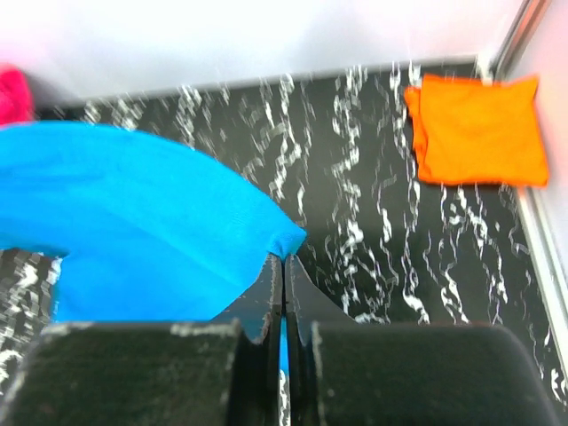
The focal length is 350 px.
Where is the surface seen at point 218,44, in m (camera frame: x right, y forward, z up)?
(-0.131, 0.659, 0.328)

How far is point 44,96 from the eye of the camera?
789mm

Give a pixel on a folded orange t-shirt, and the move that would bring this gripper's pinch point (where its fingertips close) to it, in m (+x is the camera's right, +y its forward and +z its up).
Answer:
[475,129], offset (0.318, 0.432, 0.167)

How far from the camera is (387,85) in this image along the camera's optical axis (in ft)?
2.241

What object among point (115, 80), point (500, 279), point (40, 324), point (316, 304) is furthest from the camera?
point (115, 80)

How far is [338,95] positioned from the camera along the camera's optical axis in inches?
27.28

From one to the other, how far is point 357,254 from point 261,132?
0.308 m

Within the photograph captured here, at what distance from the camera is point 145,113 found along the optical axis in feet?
2.498

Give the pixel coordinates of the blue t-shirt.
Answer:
[133,204]

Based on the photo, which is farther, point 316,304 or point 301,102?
point 301,102

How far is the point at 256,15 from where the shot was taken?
23.67 inches

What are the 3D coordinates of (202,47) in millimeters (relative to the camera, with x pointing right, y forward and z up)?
(-163, 664, 326)

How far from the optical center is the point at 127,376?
3.1 cm

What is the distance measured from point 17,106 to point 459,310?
0.859 metres

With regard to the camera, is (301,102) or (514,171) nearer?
(514,171)

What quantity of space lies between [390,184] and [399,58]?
0.274m

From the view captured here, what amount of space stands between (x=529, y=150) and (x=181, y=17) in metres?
0.630

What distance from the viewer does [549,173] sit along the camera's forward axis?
55.4 cm

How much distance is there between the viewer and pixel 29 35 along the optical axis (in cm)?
63.9
